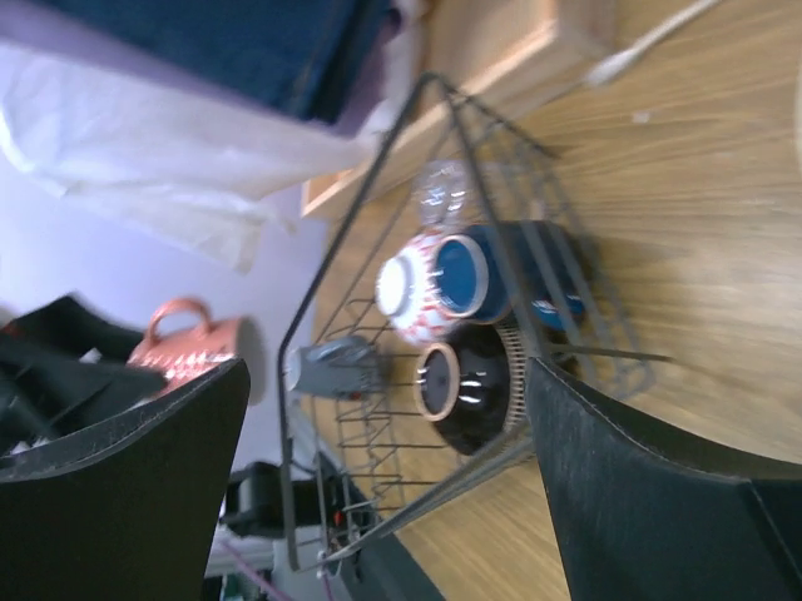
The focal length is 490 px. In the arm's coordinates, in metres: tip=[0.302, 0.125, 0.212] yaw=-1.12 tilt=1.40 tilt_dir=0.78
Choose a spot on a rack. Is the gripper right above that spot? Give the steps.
Rack: pixel (396, 470)
Where the gripper would land: (747, 402)
Gap right in the image ~ -0.377 m
Gap up in the image ~ -0.026 m
Image right, in the arm's axes = (cos(yaw), sin(yaw)) = (cos(-1.12), sin(-1.12)) = (0.436, -0.900)
Image up, in the arm's axes = (-sin(yaw), cos(yaw)) = (0.900, 0.436)
Move = gap right * image right + gap up * image up = -0.377 * (0.436, -0.900) + (-0.026) * (0.900, 0.436) = (-0.188, 0.328) m
Goal = tip + move = (0.302, 0.125) + (-0.188, 0.328) = (0.114, 0.453) m
Length of the move = sqrt((-0.188)**2 + 0.328**2) = 0.378 m
Lined up (within 0.02 m)? 0.378 >= 0.02, so no
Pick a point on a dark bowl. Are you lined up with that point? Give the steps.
Dark bowl: pixel (469, 374)
Where the gripper would land: (747, 402)
Gap right in the image ~ -0.121 m
Gap up in the image ~ 0.028 m
Image right, in the arm's axes = (cos(yaw), sin(yaw)) = (cos(-1.12), sin(-1.12)) = (0.436, -0.900)
Image up, in the arm's axes = (-sin(yaw), cos(yaw)) = (0.900, 0.436)
Move = gap right * image right + gap up * image up = -0.121 * (0.436, -0.900) + 0.028 * (0.900, 0.436) = (-0.028, 0.121) m
Goal = tip + move = (0.302, 0.125) + (-0.028, 0.121) = (0.274, 0.246) m
Length of the move = sqrt((-0.028)**2 + 0.121**2) = 0.124 m
Lined up (within 0.02 m)? 0.124 >= 0.02, so no
